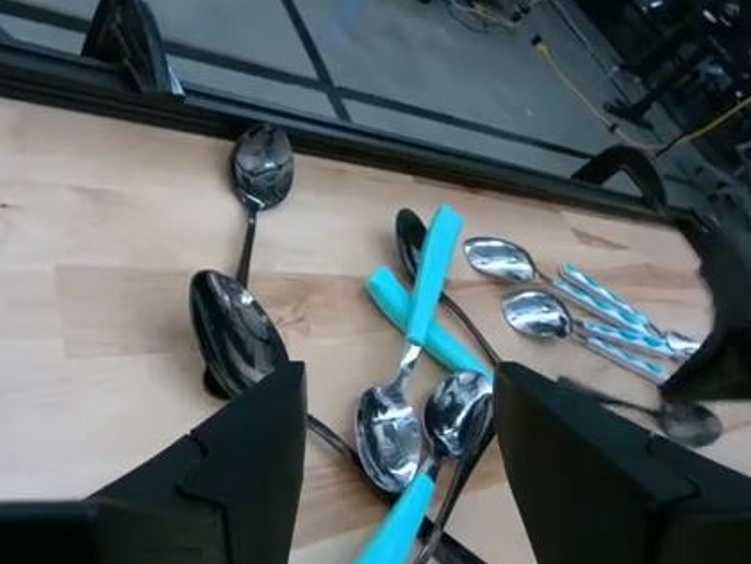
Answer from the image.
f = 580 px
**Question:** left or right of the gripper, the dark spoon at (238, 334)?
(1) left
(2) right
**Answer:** (1)

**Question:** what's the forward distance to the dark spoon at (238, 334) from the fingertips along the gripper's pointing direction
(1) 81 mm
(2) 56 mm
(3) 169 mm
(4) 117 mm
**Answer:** (4)

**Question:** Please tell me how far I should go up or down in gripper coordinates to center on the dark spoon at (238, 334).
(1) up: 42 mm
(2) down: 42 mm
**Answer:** (2)

